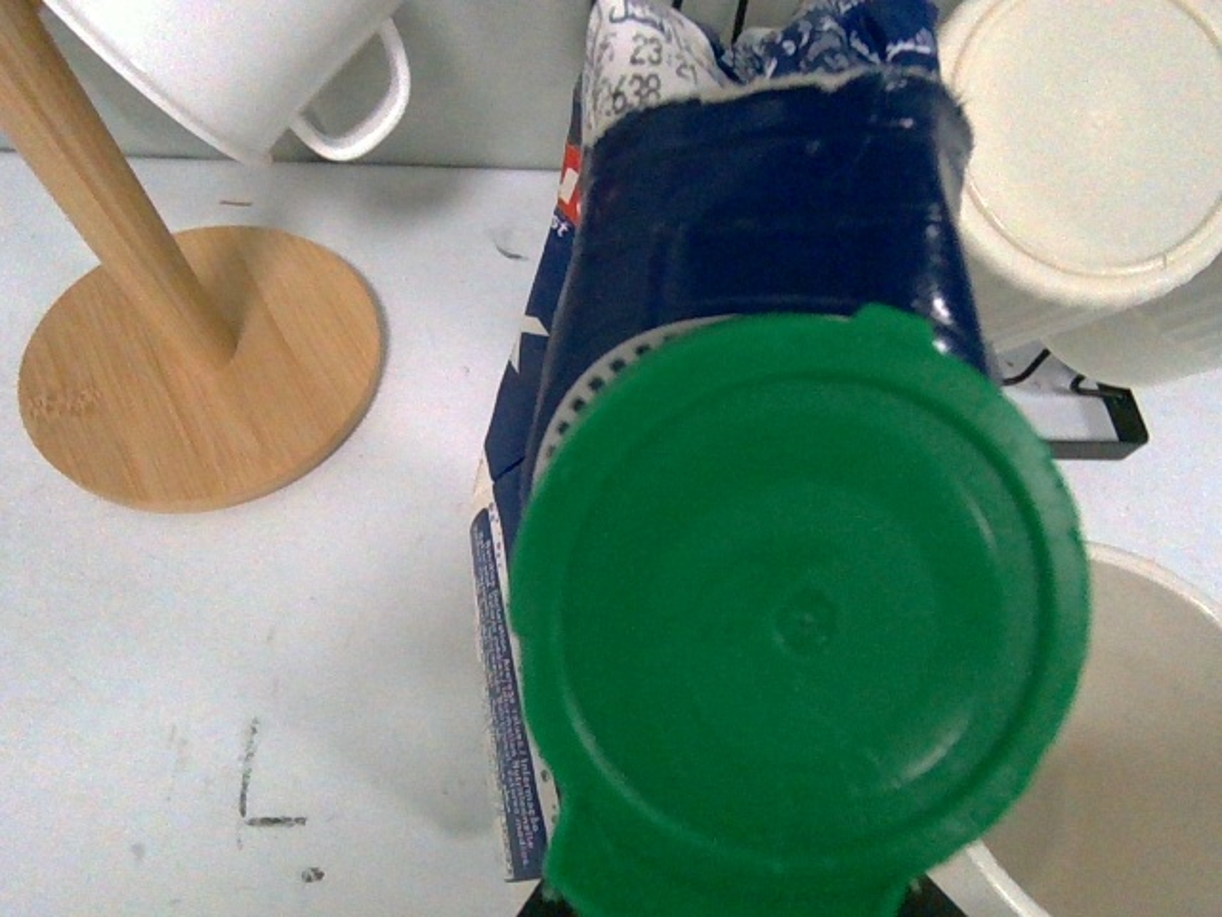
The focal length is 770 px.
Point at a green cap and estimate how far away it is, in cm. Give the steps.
Location: (799, 602)
Opposite edges: (522, 643), (1087, 592)
Apparent size = √((1087 - 522)² + (643 - 592)²) = 567 px
Physical size ≈ 4.2 cm
Distance = focal length × physical size / apparent size = 770 × 4.2 / 567 = 5.7 cm
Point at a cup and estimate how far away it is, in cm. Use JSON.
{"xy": [231, 67], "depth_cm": 18.3}
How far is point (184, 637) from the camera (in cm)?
24.5
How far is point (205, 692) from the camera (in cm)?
23.8
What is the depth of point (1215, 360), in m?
0.214
